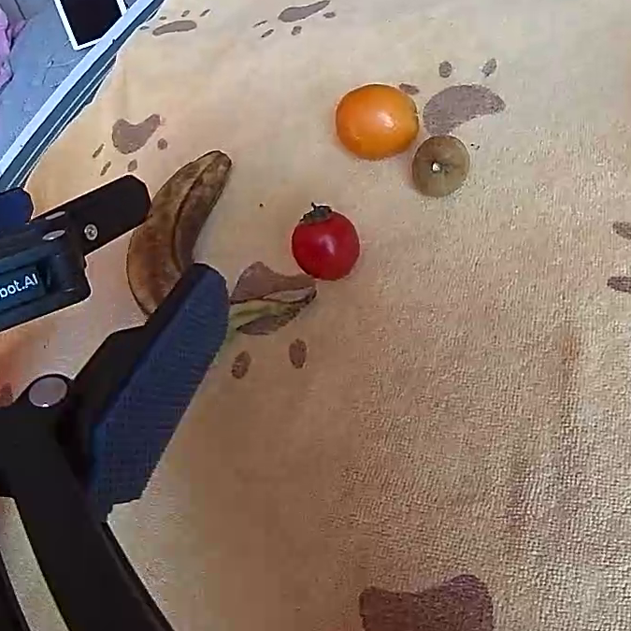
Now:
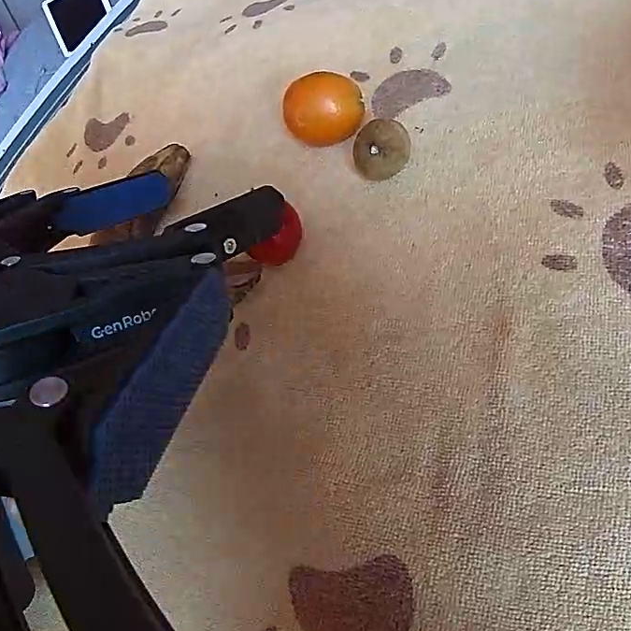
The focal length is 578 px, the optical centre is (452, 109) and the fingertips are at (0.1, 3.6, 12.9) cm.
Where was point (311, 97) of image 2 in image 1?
[365, 109]
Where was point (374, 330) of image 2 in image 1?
[440, 349]
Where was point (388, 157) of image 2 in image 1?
[449, 174]
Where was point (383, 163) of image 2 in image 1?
[444, 180]
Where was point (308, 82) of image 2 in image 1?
[362, 94]
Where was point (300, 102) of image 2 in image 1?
[353, 114]
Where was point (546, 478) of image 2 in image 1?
[620, 494]
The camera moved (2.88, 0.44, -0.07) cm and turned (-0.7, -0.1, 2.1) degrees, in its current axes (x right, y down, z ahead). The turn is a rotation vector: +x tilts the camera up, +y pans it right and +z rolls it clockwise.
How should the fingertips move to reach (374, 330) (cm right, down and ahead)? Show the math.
Same point in image 1: (440, 349)
Lens distortion: large, but it mostly cancels out here
Without the rotation = (440, 349) rotated by (0.7, 0.1, -2.1) degrees = (450, 341)
Shift in x = 450 - 374 = 76 px
Pixels from centre = 450 - 452 = -2 px
Depth = (focal length * move right - pixels from centre * move ahead) / shift = (578 * 2.88 - (-2) * (-0.07)) / 76 = (1664.64 - 0.14) / 76 = 1664.5 / 76 = 21.9 cm
Right of the camera ≈ -3.1 cm
Down from the camera ≈ 8.9 cm
Offset = (right, down, depth) - fingertips = (-3.1, 8.9, 21.9) - (0.1, 3.6, 12.9) = (-3.2, 5.3, 9.0) cm
Between the fingers? no
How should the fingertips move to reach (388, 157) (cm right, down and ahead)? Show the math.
Same point in image 1: (449, 174)
Lens distortion: small
Without the rotation = (449, 174) rotated by (0.7, 0.1, -2.1) degrees = (452, 167)
Shift in x = 452 - 388 = 64 px
Pixels from centre = 452 - 452 = 0 px
Depth = (focal length * move right - pixels from centre * move ahead) / shift = (578 * 2.88 - 0 * (-0.07)) / 64 = (1664.64 - 0) / 64 = 1664.64 / 64 = 26.0 cm
Right of the camera = (x - centre x) * depth / focal length = (388 - 452) * 26.0 / 578 = -2.9 cm
Down from the camera = (y - centre y) * depth / focal length = (157 - 109) * 26.0 / 578 = 2.2 cm
Offset = (right, down, depth) - fingertips = (-2.9, 2.2, 26.0) - (0.1, 3.6, 12.9) = (-3.0, -1.4, 13.1) cm
Between the fingers? no
